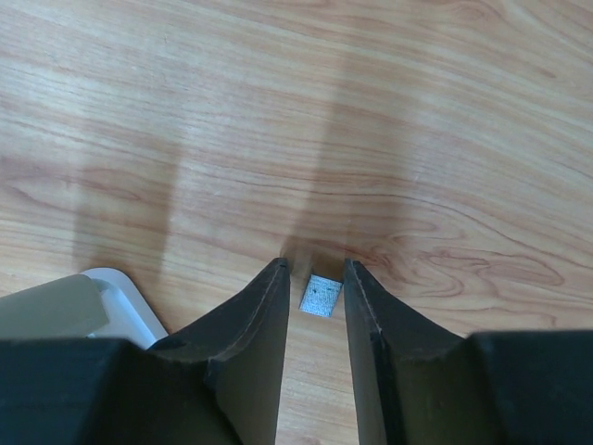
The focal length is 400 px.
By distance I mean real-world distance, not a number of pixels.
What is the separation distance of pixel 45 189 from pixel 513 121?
0.535ft

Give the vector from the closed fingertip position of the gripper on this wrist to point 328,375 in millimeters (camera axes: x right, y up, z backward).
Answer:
(11, -50, -24)

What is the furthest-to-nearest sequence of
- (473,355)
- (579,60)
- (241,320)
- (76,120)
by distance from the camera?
1. (76,120)
2. (579,60)
3. (241,320)
4. (473,355)

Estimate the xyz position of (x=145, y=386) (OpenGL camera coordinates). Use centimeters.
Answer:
(-1.4, -1.5, -3.8)

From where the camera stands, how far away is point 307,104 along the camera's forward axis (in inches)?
4.99

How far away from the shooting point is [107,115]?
134mm

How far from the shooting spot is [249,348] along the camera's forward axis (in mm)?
71

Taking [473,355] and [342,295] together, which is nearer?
[473,355]

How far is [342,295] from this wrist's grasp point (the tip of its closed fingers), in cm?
2.0

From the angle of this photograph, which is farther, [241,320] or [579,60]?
[579,60]

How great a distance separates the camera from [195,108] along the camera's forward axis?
0.131 meters

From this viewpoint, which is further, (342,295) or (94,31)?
(342,295)

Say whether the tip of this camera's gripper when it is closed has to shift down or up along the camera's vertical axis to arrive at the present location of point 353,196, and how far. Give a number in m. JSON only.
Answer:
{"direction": "up", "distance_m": 0.026}

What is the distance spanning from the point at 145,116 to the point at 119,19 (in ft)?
0.094

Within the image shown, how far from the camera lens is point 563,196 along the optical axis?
0.131 meters

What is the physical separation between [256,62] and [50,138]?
2.99 inches

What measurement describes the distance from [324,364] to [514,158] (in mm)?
111

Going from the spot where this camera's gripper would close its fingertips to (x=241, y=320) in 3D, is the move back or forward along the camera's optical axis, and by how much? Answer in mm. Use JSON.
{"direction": "back", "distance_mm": 62}

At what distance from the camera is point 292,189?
0.139m

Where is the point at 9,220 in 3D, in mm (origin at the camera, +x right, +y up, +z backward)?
(-107, 1, -154)

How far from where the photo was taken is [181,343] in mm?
73

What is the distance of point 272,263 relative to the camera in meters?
0.136

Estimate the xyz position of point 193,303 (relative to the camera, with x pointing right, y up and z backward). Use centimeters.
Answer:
(-4.1, -3.3, -16.3)

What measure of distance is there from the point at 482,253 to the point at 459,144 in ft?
0.141

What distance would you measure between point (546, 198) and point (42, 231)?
0.604ft

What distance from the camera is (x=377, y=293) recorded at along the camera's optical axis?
0.104 metres

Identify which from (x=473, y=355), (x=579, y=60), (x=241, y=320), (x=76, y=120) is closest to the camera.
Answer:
(x=473, y=355)
